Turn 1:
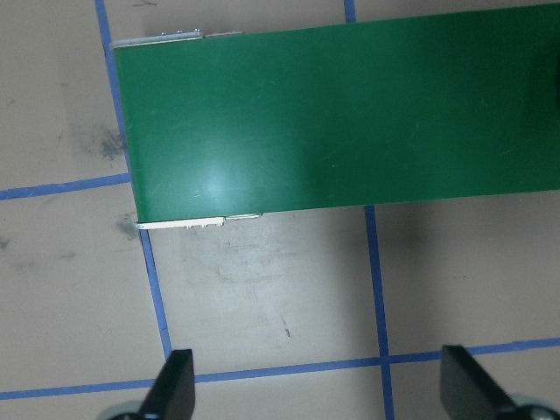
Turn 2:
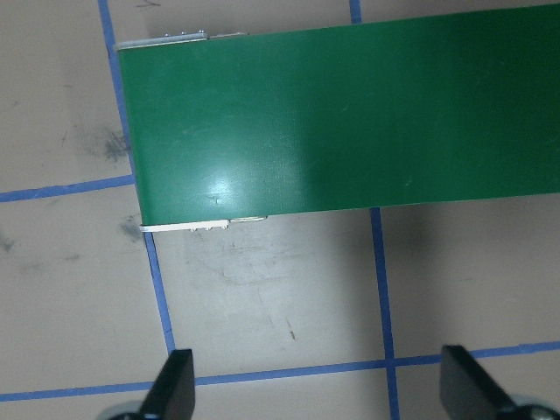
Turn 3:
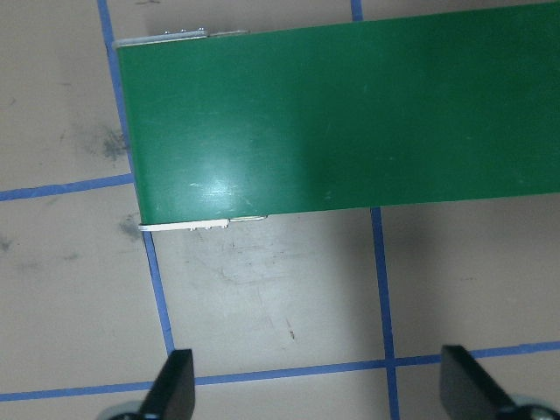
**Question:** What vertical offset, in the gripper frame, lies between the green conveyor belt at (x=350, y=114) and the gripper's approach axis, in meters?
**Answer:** up by 0.119 metres

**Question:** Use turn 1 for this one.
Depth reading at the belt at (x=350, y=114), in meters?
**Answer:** 0.343 metres

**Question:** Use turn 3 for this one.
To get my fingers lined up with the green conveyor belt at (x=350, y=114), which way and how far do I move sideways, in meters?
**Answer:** right by 0.044 metres

